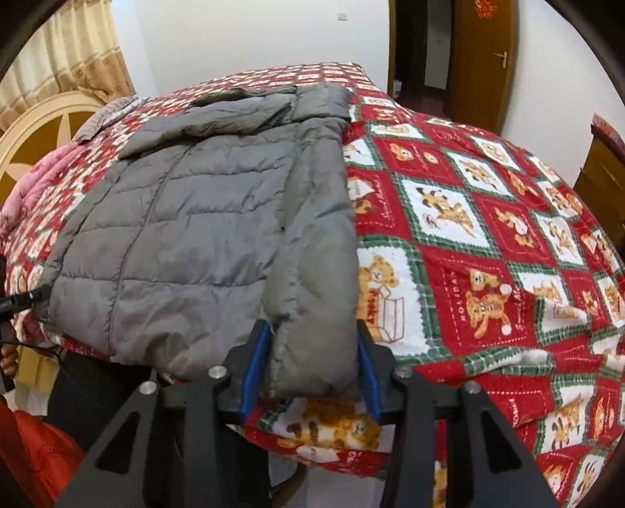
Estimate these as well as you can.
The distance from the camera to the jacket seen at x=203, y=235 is 0.18 meters.
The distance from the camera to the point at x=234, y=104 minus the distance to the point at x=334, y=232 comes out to 0.18 meters.
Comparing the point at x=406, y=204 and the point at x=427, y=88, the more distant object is the point at x=427, y=88.
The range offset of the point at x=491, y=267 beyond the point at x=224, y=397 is 0.08 meters.
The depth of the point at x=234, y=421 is 0.06 meters.
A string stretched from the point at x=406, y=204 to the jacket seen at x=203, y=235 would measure 0.17 meters.
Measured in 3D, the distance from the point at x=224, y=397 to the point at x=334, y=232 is 0.10 meters.
